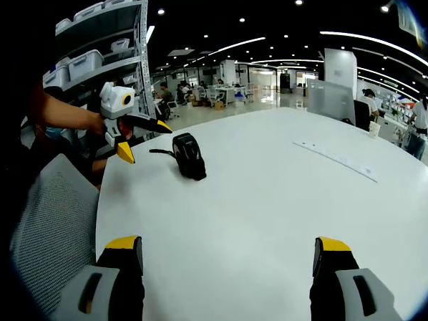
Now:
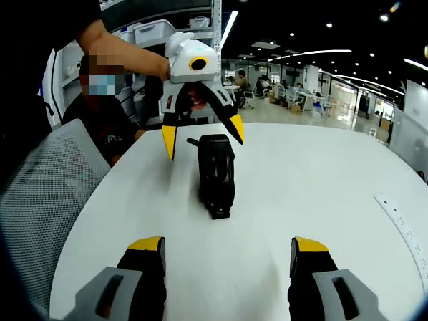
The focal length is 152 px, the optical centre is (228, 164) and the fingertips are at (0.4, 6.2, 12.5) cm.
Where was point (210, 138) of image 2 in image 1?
[178, 137]
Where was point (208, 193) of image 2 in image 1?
[190, 166]
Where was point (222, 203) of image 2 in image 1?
[199, 169]
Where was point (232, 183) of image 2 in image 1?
[201, 156]
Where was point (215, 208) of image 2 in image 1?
[197, 174]
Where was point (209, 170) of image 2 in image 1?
[184, 155]
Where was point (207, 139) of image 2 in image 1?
[177, 138]
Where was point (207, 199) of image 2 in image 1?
[190, 171]
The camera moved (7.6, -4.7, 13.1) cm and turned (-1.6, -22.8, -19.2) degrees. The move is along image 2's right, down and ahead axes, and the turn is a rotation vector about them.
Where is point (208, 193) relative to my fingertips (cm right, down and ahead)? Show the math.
In image 1: (190, 166)
Lens distortion: small
Corrected for the turn = (190, 166) rotated by (1.6, 22.8, 19.2) degrees = (252, 159)
Parallax in x = 252 - 208 = 44 px
Pixels from centre = 252 - 228 = 24 px
Depth = (focal length * move right - pixels from centre * move ahead) / parallax = (152 * 7.6 - 24 * 13.1) / 44 = (1155.2 - 314.4) / 44 = 840.8 / 44 = 19.1 cm
Right of the camera = (x - centre x) * depth / focal length = (208 - 228) * 19.1 / 152 = -2.5 cm
Down from the camera = (y - centre y) * depth / focal length = (193 - 164) * 19.1 / 152 = 3.6 cm
From the fingertips = (right, down, depth) - fingertips = (-2.5, 3.6, 19.1) - (0.4, 6.2, 12.5) = (-2.9, -2.6, 6.6) cm
Between the fingers? no
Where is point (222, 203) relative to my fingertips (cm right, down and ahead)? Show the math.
In image 1: (199, 169)
Lens distortion: small
Corrected for the turn = (199, 169) rotated by (1.6, 22.8, 19.2) degrees = (260, 165)
Parallax in x = 260 - 222 = 38 px
Pixels from centre = 260 - 228 = 32 px
Depth = (focal length * move right - pixels from centre * move ahead) / parallax = (152 * 7.6 - 32 * 13.1) / 38 = (1155.2 - 419.2) / 38 = 736 / 38 = 19.4 cm
Right of the camera ~ -0.9 cm
Down from the camera ~ 5.1 cm
From the fingertips = (right, down, depth) - fingertips = (-0.9, 5.1, 19.4) - (0.4, 6.2, 12.5) = (-1.3, -1.1, 6.9) cm
Between the fingers? no
